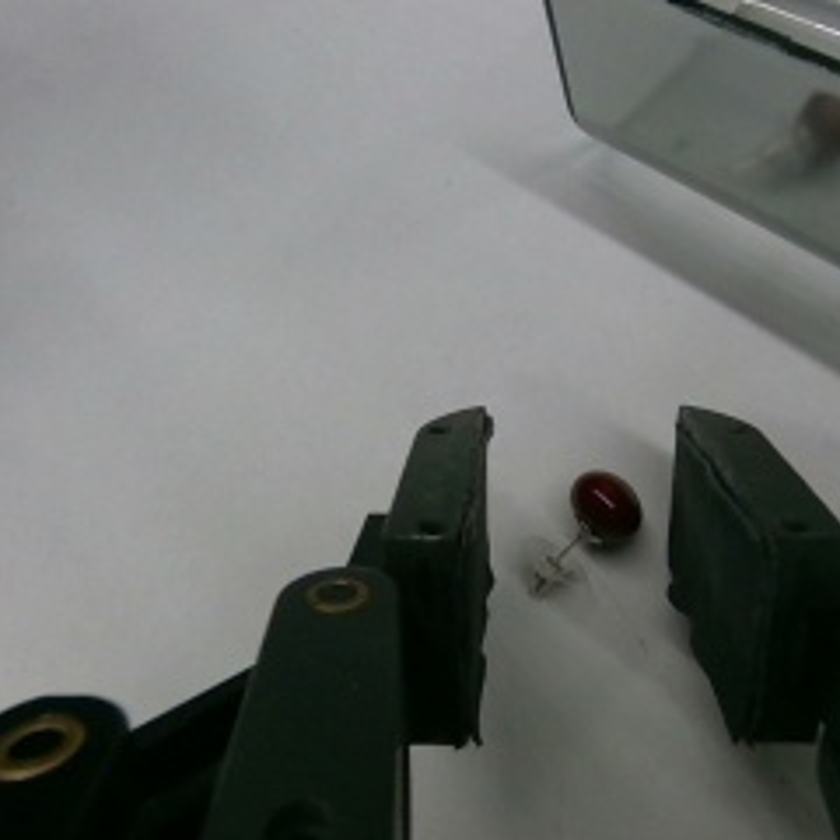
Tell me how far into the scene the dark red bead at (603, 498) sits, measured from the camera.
About 10.6 cm.
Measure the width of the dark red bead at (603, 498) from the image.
About 1.1 cm.
